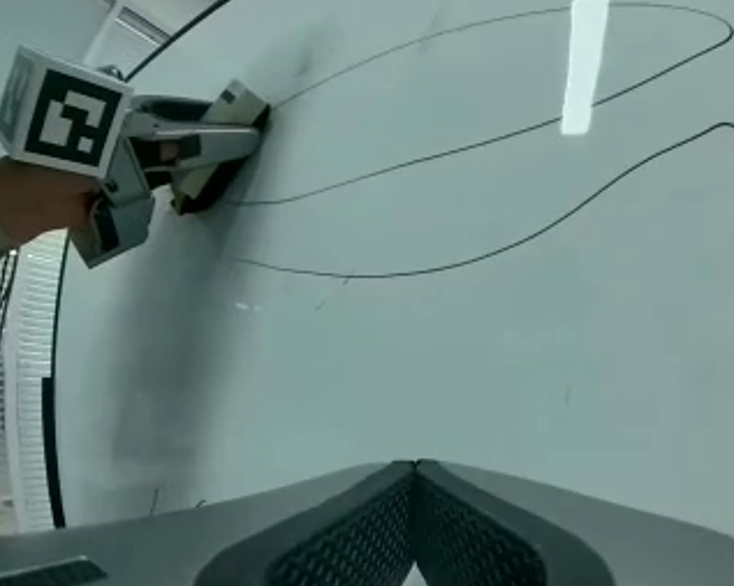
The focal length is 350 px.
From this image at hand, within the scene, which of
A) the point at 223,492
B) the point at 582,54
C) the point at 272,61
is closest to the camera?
the point at 582,54

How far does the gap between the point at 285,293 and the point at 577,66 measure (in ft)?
0.847

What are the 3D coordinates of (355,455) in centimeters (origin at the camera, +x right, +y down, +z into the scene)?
(-0.9, 10.3, 21.4)

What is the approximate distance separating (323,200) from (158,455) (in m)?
0.305

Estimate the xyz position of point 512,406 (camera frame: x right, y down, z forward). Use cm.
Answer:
(7.6, 6.1, 17.1)

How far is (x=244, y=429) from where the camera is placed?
0.266m

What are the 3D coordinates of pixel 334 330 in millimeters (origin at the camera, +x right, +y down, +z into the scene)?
(-22, 25, 235)

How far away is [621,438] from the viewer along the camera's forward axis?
13.9 centimetres

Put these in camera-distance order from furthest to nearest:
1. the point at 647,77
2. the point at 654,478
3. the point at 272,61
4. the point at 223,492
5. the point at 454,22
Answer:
the point at 272,61, the point at 223,492, the point at 454,22, the point at 647,77, the point at 654,478

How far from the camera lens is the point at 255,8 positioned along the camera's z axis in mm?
386

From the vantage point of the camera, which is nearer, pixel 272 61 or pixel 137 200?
pixel 137 200

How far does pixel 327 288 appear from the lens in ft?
0.797

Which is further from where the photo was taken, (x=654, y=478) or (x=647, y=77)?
(x=647, y=77)

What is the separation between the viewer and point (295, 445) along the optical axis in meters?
0.239

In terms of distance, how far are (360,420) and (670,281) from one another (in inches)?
7.72

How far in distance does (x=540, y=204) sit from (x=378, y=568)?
0.185 m

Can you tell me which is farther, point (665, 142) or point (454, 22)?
point (454, 22)

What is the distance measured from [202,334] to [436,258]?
22.2 centimetres

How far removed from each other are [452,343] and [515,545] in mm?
136

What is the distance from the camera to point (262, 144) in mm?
307

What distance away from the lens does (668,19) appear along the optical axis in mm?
145

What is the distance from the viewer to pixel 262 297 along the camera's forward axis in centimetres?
27.4

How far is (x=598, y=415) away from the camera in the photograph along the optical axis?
14.7 centimetres
